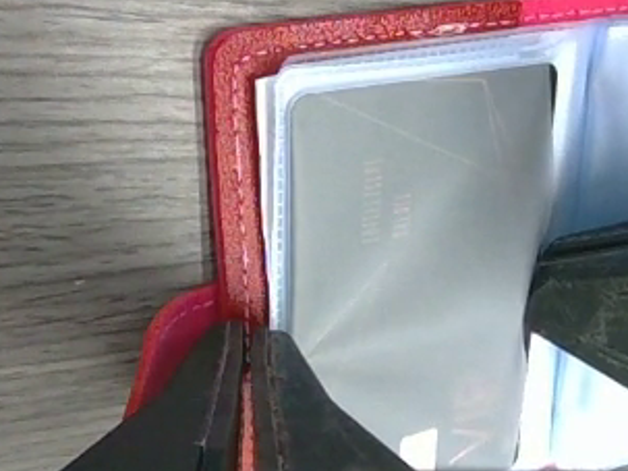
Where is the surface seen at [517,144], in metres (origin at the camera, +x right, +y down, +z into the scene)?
(0.036, -0.016, 0.162)

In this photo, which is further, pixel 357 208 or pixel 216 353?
pixel 357 208

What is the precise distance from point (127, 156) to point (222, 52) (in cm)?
2.1

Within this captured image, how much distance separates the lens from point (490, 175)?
161 mm

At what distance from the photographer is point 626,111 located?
0.172 meters

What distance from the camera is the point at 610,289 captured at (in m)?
0.155

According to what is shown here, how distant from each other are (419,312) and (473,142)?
0.032m

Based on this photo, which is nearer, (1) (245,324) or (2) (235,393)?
(2) (235,393)

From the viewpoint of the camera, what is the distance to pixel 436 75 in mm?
150

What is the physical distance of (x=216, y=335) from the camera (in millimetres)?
137

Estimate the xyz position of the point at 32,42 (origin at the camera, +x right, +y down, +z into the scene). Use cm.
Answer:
(-3.9, -2.7, 12.2)

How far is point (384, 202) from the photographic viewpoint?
15.2cm

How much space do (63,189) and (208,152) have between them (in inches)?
0.90

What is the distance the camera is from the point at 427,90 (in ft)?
0.492

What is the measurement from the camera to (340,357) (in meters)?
0.158

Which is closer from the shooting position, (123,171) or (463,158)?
(123,171)

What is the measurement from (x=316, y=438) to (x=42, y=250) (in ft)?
0.193

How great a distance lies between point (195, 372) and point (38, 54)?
0.161ft

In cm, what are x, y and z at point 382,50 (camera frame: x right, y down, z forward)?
(1.1, -3.0, 14.6)

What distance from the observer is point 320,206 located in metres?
0.147
